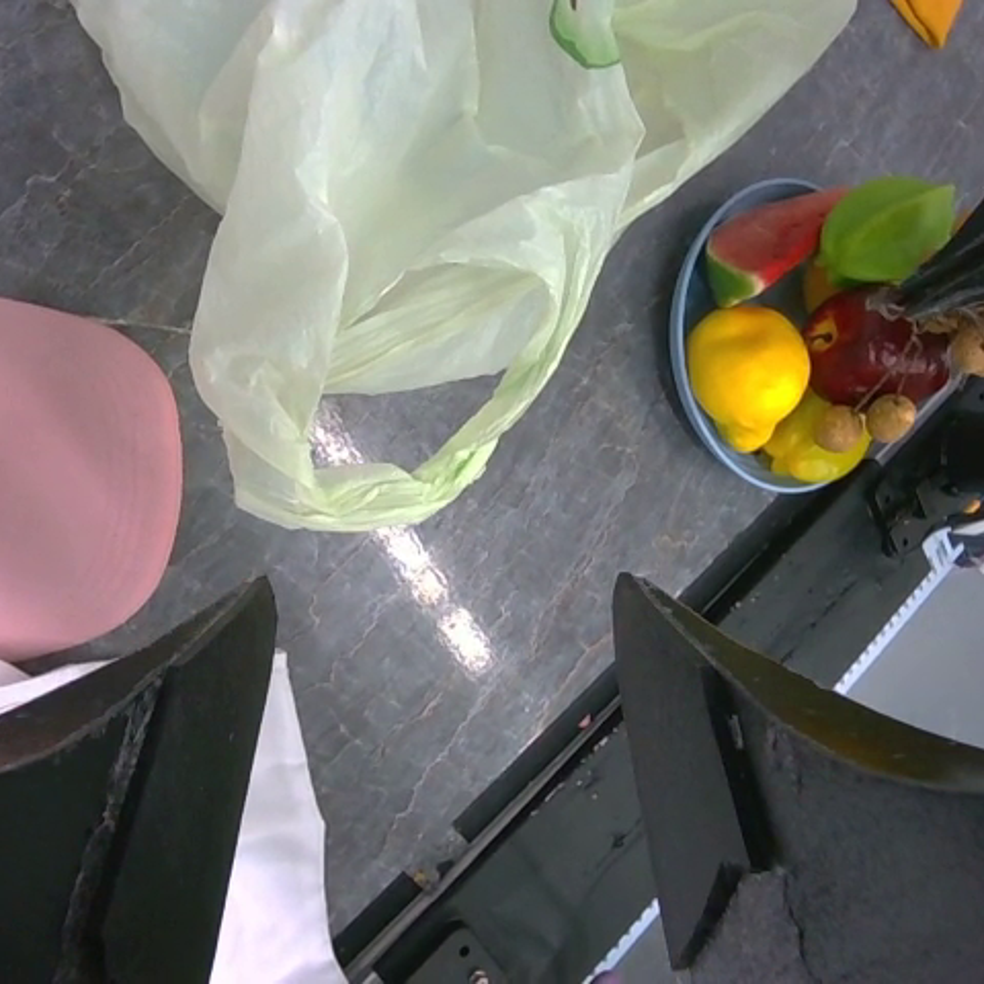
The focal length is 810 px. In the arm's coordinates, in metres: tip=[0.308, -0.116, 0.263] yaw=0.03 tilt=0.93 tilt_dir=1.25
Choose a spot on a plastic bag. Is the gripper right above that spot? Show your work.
Plastic bag: at (427, 169)
Spot straight below the gripper: (219, 523)
Offset right in the image: about 0.054 m
Offset up in the image: about 0.132 m
Image right, in the arm's axes = (cos(yaw), sin(yaw)) = (cos(0.03), sin(0.03)) = (1.000, 0.030)
Image up, in the arm's axes = (-sin(yaw), cos(yaw)) = (-0.030, 1.000)
Move = offset right * image right + offset up * image up = 0.054 * (1.000, 0.030) + 0.132 * (-0.030, 1.000) = (0.050, 0.134) m
Target = tip + move = (0.308, -0.116) + (0.050, 0.134) = (0.358, 0.018) m
Distance to move = sqrt(0.050^2 + 0.134^2) = 0.143 m
Lined up (within 0.02 m)? 0.143 >= 0.02, so no
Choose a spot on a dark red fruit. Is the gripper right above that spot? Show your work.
Dark red fruit: at (870, 353)
Spot straight below the gripper: (219, 523)
Offset right in the image: about 0.338 m
Offset up in the image: about 0.088 m
Image right, in the arm's axes = (cos(yaw), sin(yaw)) = (cos(0.03), sin(0.03)) = (1.000, 0.030)
Image up, in the arm's axes = (-sin(yaw), cos(yaw)) = (-0.030, 1.000)
Move = offset right * image right + offset up * image up = 0.338 * (1.000, 0.030) + 0.088 * (-0.030, 1.000) = (0.335, 0.098) m
Target = tip + move = (0.308, -0.116) + (0.335, 0.098) = (0.643, -0.018) m
Distance to move = sqrt(0.335^2 + 0.098^2) = 0.349 m
Lined up (within 0.02 m)? 0.349 >= 0.02, so no
